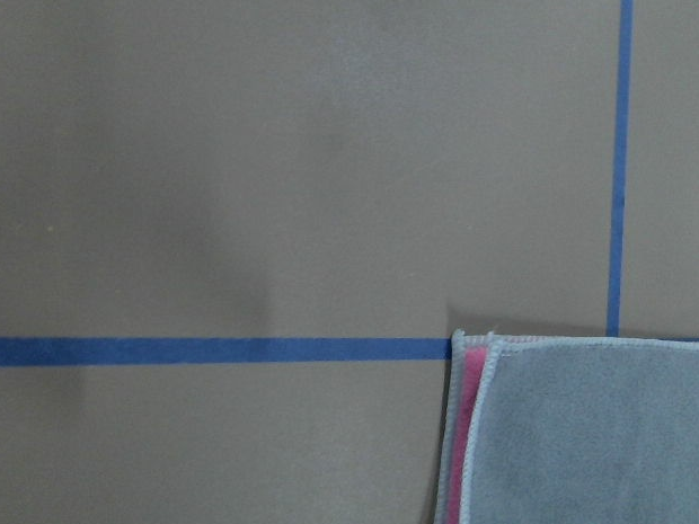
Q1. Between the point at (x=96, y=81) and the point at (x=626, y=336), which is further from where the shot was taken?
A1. Given the point at (x=626, y=336) and the point at (x=96, y=81), the farther one from the lens is the point at (x=626, y=336).

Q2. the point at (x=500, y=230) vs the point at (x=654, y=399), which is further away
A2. In this photo, of the point at (x=500, y=230) and the point at (x=654, y=399), the more distant one is the point at (x=654, y=399).

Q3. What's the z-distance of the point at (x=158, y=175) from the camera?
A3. The point at (x=158, y=175) lies at roughly 20.0 cm from the camera.

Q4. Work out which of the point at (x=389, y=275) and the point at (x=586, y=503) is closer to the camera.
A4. Depth-wise, of the point at (x=389, y=275) and the point at (x=586, y=503), the nearer is the point at (x=389, y=275).

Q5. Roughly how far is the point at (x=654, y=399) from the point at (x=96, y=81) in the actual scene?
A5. A straight line from the point at (x=654, y=399) to the point at (x=96, y=81) would be 33.2 cm long.

